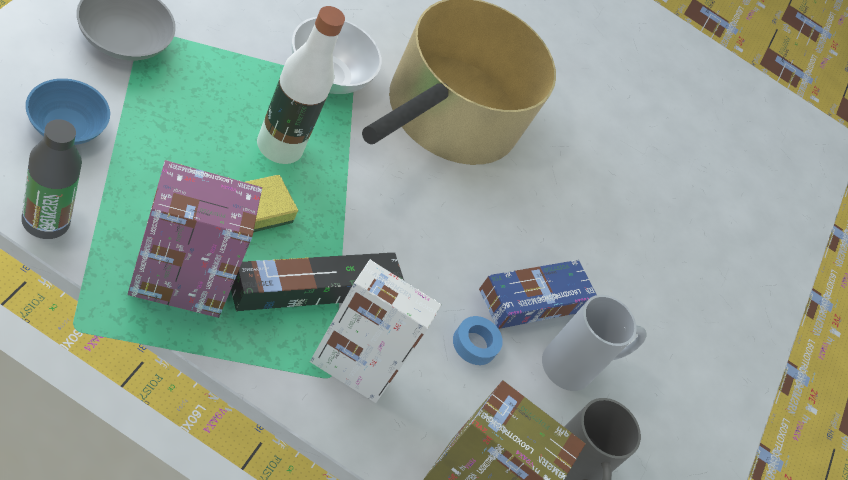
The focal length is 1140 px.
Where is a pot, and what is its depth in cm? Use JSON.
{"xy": [476, 70], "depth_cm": 163.7}
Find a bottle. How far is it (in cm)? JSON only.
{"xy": [301, 91], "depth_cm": 131.4}
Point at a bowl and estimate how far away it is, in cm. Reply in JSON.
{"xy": [126, 27], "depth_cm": 145.0}
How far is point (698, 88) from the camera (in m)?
1.802
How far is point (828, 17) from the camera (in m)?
3.739
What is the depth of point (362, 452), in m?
1.231
